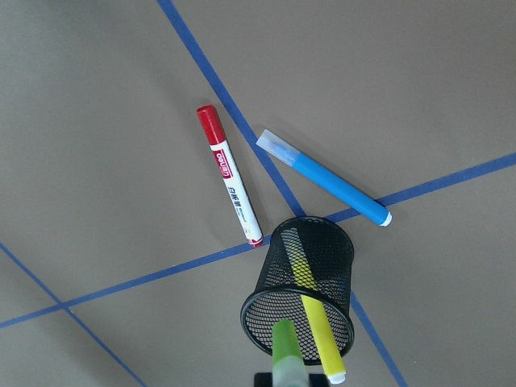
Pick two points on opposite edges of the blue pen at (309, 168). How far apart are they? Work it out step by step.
Physical size ≈ 13.2 cm
Endpoints: (261, 136), (390, 221)
Size in the image = √((390 - 261)² + (221 - 136)²) = 154 px
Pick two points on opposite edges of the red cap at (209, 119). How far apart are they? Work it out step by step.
Physical size ≈ 3.2 cm
Endpoints: (204, 106), (218, 143)
Size in the image = √((218 - 204)² + (143 - 106)²) = 40 px
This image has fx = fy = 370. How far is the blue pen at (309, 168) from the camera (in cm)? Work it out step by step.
Depth = focal length · physical size / size in the image = 370 · 13.2 / 154 = 31.7 cm
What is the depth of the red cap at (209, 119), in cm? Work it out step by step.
Depth = focal length · physical size / size in the image = 370 · 3.2 / 40 = 29.6 cm
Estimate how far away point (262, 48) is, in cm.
27.8
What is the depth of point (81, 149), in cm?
37.2
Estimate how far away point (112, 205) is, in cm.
40.4
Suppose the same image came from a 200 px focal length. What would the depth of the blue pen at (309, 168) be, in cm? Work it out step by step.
Depth = focal length · physical size / size in the image = 200 · 13.2 / 154 = 17.1 cm
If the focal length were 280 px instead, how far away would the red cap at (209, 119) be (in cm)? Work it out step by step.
Depth = focal length · physical size / size in the image = 280 · 3.2 / 40 = 22.4 cm
